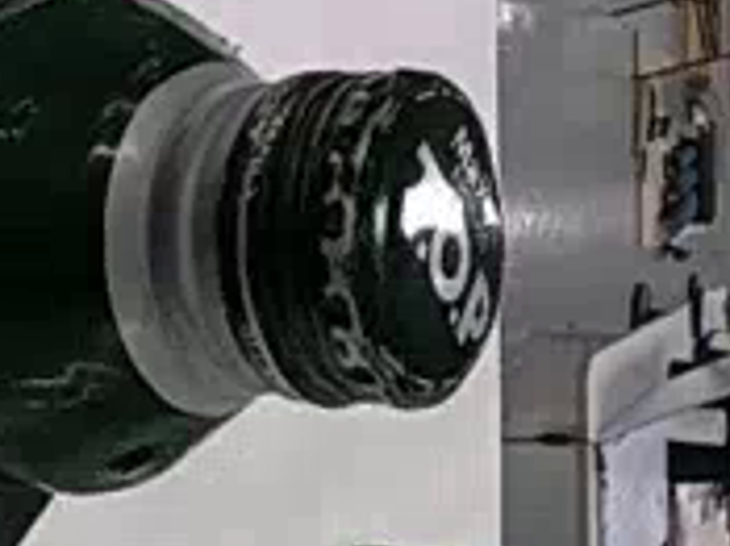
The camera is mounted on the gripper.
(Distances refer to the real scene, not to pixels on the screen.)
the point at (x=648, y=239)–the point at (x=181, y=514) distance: 16.0 ft
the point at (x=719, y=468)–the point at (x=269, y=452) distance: 4.2 ft
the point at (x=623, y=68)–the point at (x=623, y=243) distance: 3.0 ft
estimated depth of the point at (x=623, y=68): 14.6 ft
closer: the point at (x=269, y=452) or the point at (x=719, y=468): the point at (x=269, y=452)
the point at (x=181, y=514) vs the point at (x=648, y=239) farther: the point at (x=648, y=239)
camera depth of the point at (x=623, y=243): 15.0 ft
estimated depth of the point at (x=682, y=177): 16.8 ft
